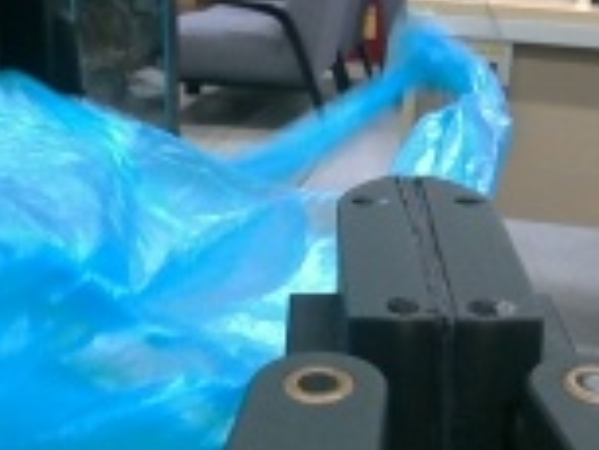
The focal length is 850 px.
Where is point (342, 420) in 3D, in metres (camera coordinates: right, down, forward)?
(0.004, 0.016, 0.069)

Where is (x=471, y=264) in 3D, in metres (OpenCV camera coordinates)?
(0.019, 0.004, 0.092)

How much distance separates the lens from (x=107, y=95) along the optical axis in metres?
1.72

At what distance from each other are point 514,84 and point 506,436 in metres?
1.53

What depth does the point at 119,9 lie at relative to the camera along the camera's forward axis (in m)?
1.73

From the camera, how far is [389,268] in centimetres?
9.1

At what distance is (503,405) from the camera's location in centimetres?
8.2

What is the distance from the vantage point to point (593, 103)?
152.1 centimetres

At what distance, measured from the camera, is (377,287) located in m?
0.09

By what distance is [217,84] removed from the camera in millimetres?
3325

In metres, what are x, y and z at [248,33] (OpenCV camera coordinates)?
(-0.195, -0.748, 3.302)

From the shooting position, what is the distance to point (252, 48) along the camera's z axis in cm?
331.5

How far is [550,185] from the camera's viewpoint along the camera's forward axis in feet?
5.21
